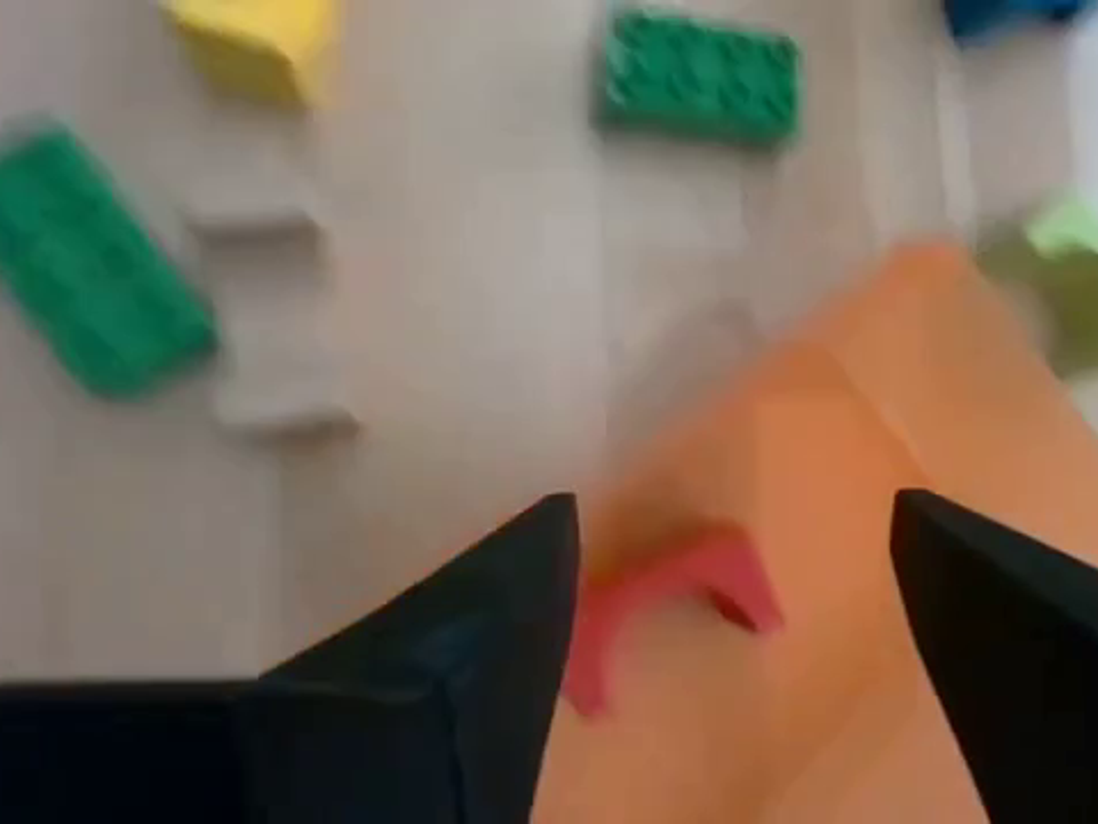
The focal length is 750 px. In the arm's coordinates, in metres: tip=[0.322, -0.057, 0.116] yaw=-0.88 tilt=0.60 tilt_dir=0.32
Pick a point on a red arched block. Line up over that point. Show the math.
Red arched block: pixel (719, 564)
Going straight down, the gripper lands at: (603, 546)
Gap right in the picture: about 0.027 m
Gap up in the picture: about -0.005 m
Picture right, in the arm's axes = (cos(yaw), sin(yaw)) = (cos(-0.88), sin(-0.88)) = (0.637, -0.771)
Picture up, in the arm's axes = (-sin(yaw), cos(yaw)) = (0.771, 0.637)
Move = gap right * picture right + gap up * picture up = 0.027 * (0.637, -0.771) + (-0.005) * (0.771, 0.637) = (0.013, -0.024) m
Target = tip + move = (0.322, -0.057) + (0.013, -0.024) = (0.335, -0.081) m
Distance to move = sqrt(0.013^2 + (-0.024)^2) = 0.027 m
Lined up already (within 0.02 m)? 0.027 >= 0.02, so no
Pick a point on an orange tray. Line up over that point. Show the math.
Orange tray: pixel (961, 413)
Going straight down, the gripper lands at: (603, 546)
Gap right in the picture: about 0.109 m
Gap up in the picture: about 0.041 m
Picture right, in the arm's axes = (cos(yaw), sin(yaw)) = (cos(-0.88), sin(-0.88)) = (0.637, -0.771)
Picture up, in the arm's axes = (-sin(yaw), cos(yaw)) = (0.771, 0.637)
Move = gap right * picture right + gap up * picture up = 0.109 * (0.637, -0.771) + 0.041 * (0.771, 0.637) = (0.101, -0.058) m
Target = tip + move = (0.322, -0.057) + (0.101, -0.058) = (0.423, -0.115) m
Distance to move = sqrt(0.101^2 + (-0.058)^2) = 0.116 m
Lined up already (within 0.02 m)? 0.116 >= 0.02, so no
